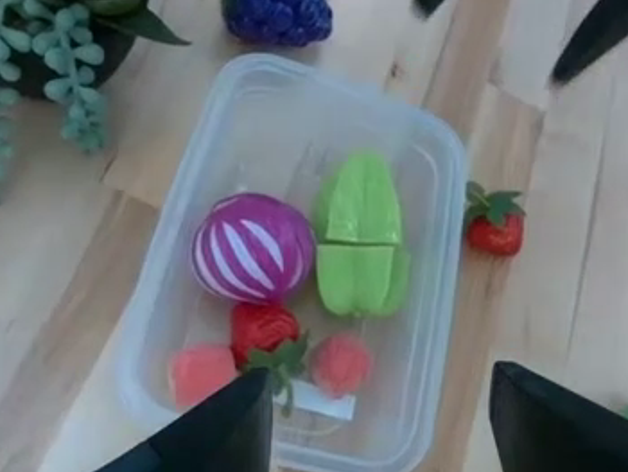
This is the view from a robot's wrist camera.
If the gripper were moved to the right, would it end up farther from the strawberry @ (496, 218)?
no
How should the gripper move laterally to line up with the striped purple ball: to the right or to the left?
left
